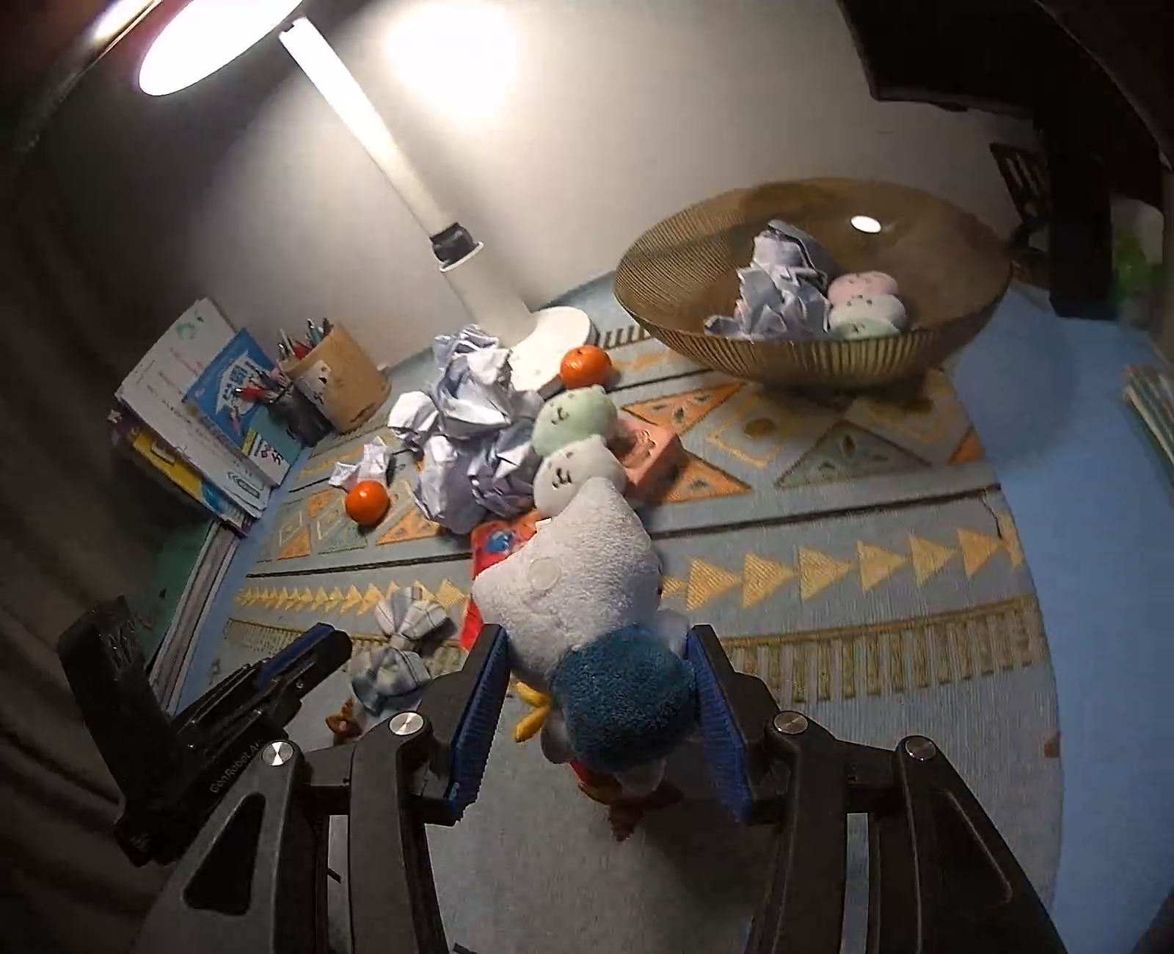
How long is the plush located at (572, 415) physically?
Best guess, 1.9 inches.
What depth does the camera see the plush located at (572, 415) at?
Estimated at 9.3 inches.
Say the depth of the wicker bowl.
8.5 inches or so.
